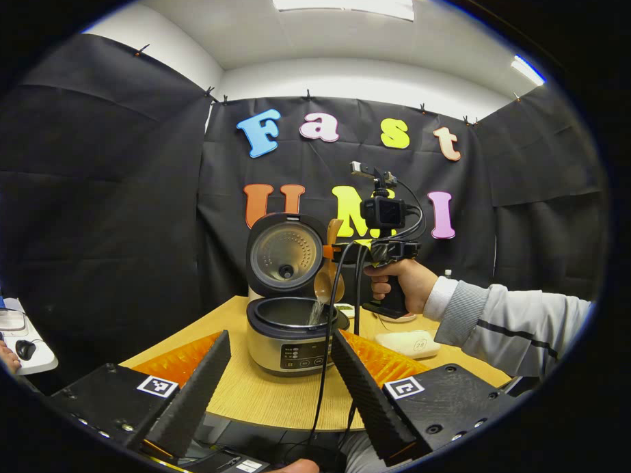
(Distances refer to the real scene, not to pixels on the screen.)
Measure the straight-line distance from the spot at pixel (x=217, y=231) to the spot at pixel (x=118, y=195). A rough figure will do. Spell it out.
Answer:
fifty-six centimetres
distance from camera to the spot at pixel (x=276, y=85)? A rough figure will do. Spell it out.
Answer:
one hundred twenty-one centimetres
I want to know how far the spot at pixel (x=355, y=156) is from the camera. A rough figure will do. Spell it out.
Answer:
one hundred fourteen centimetres
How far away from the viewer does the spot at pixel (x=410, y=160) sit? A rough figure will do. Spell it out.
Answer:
one hundred fourteen centimetres
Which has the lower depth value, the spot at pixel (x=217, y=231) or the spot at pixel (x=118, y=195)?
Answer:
the spot at pixel (x=118, y=195)
